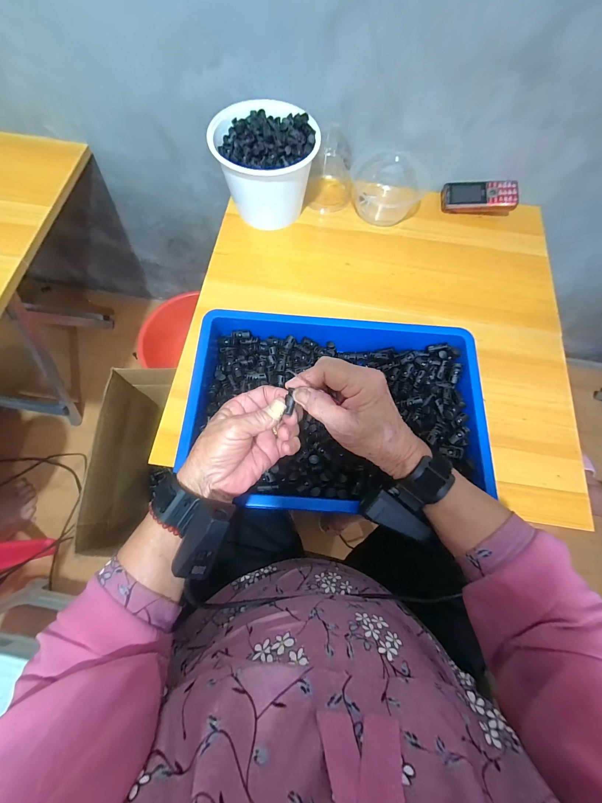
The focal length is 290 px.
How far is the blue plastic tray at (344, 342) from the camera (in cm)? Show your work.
Edge pixels: (183, 415), (489, 439)
Real span ≈ 41.9 cm
Span in pixels = √((489 - 183)² + (439 - 415)²) = 307 px
Distance = focal length · real span / span in pixels = 290 · 41.9 / 307 = 39.6 cm
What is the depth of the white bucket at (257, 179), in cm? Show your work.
Edge pixels: (264, 99), (264, 231)
Real span ≈ 22.7 cm
Span in pixels = 231 - 99 = 132 px
Distance = focal length · real span / span in pixels = 290 · 22.7 / 132 = 49.9 cm
